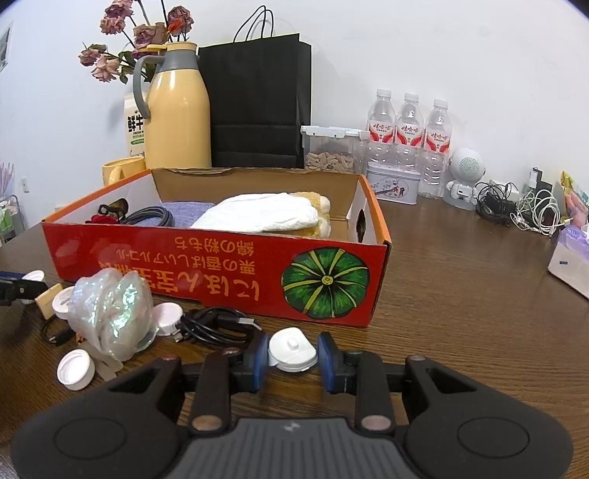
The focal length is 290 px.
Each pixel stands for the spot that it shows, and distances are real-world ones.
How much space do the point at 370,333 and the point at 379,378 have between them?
13.4cm

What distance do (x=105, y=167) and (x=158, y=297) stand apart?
41.0 centimetres

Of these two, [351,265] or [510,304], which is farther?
[510,304]

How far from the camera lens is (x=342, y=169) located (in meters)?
0.530

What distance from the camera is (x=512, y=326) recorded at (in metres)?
0.203

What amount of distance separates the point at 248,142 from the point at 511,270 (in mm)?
538

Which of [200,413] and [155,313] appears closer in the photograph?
[200,413]

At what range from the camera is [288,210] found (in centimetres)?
25.1

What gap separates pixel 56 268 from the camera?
0.232 metres

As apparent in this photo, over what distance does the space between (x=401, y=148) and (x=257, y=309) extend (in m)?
0.499

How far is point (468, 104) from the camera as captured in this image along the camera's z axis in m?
0.515

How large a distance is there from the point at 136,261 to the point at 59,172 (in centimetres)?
123.1

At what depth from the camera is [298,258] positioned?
18.5cm

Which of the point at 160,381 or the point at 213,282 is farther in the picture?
the point at 213,282

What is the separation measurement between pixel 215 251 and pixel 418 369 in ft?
0.493

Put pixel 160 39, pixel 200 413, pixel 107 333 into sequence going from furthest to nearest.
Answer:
pixel 160 39 > pixel 107 333 > pixel 200 413

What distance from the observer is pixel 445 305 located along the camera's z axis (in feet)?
0.771

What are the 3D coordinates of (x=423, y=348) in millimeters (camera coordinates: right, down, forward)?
(96, 78, 185)

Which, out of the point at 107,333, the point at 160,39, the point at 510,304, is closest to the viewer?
the point at 107,333

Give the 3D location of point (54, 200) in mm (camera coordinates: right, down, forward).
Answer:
(-1161, -228, 1027)

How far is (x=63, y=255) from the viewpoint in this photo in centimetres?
22.0

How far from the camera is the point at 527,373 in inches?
5.92

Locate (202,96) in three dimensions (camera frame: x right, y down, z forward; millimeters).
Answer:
(-174, -282, 489)
